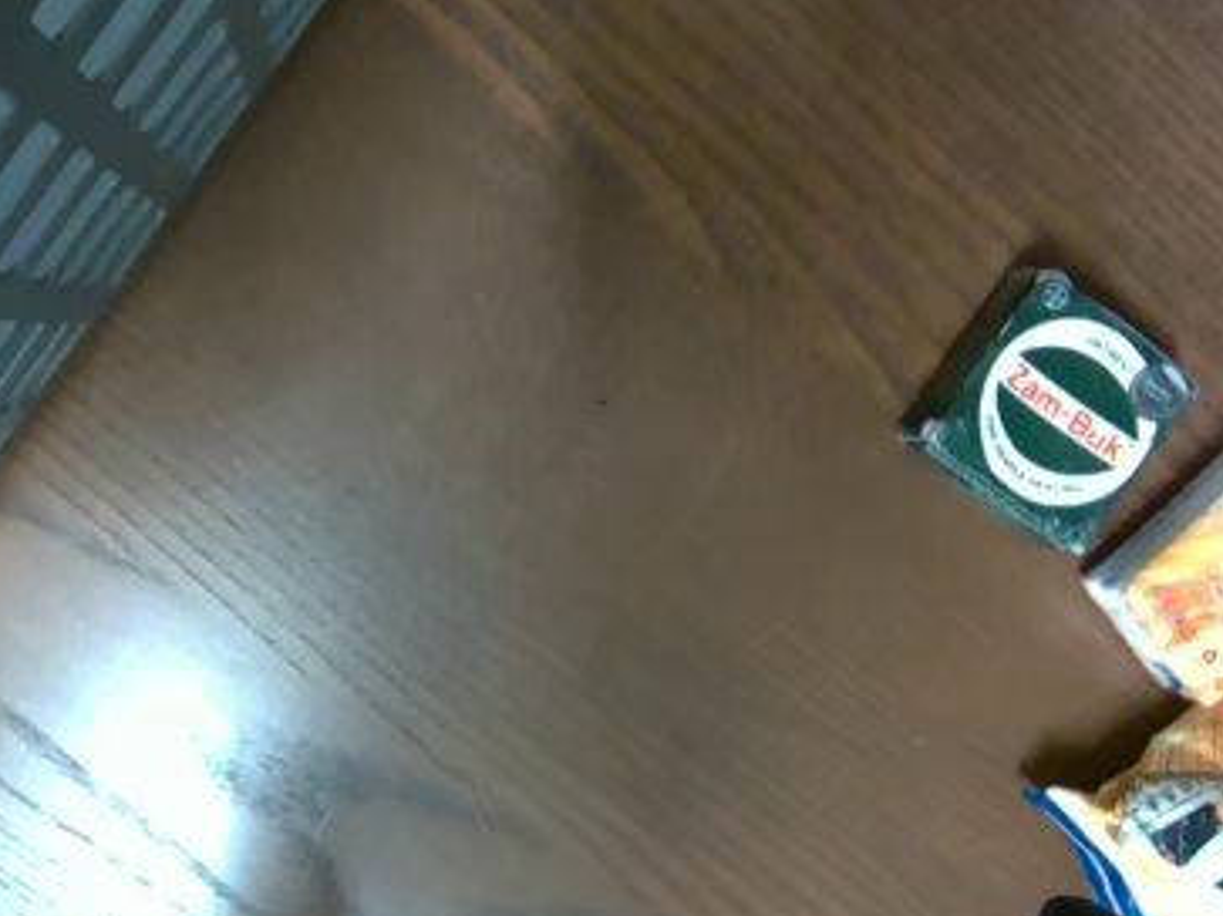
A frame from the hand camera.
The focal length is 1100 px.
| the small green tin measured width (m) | 0.064 |
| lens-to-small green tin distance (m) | 0.325 |
